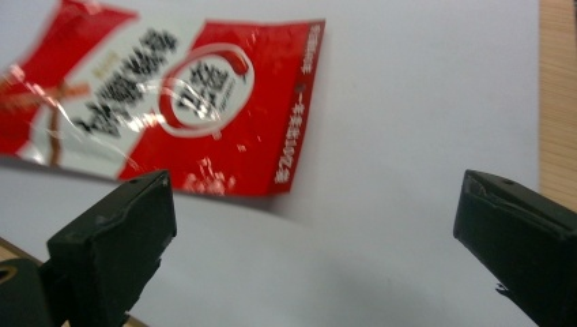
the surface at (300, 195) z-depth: 6.5 inches.
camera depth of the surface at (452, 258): 5.7 inches.
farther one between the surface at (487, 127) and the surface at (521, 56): The surface at (521, 56).
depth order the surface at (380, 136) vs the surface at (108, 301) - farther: The surface at (380, 136).
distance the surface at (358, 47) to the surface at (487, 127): 4.2 inches.
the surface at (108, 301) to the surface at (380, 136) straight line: 6.4 inches.
